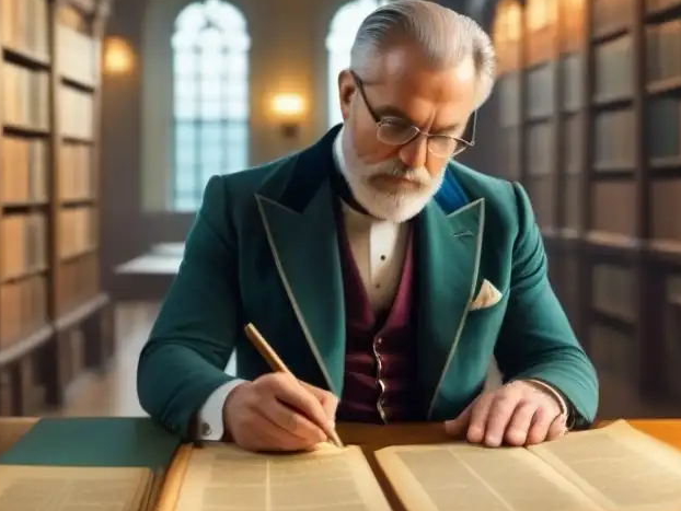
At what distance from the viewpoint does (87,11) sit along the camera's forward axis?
7322 millimetres

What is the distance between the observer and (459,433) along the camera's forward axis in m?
1.50

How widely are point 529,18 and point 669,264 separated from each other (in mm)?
2920

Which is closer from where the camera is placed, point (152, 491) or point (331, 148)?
point (152, 491)

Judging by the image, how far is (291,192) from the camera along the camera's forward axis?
1.92 meters

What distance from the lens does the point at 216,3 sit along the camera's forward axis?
980cm

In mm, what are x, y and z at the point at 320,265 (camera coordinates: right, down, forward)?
(-36, 17, 1846)

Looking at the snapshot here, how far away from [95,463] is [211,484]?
22cm

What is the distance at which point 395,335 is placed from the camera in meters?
1.91

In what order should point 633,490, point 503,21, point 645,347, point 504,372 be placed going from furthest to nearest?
point 503,21 → point 645,347 → point 504,372 → point 633,490

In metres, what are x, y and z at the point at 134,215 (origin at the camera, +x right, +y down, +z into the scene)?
(-1.95, -0.38, 9.70)

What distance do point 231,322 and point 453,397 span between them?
1.37 feet

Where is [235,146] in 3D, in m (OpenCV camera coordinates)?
(-1.02, -1.07, 10.05)

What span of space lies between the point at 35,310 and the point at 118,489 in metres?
5.13

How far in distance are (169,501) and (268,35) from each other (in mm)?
8836

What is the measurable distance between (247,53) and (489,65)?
8233 mm

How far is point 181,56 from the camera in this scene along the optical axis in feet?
32.6

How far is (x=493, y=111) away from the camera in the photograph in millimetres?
9319

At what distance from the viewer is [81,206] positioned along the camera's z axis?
733cm

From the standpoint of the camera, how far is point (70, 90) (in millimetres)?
6900

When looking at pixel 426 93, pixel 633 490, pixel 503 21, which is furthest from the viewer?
pixel 503 21

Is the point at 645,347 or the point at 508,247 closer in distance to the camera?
the point at 508,247

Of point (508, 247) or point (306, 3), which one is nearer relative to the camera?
point (508, 247)
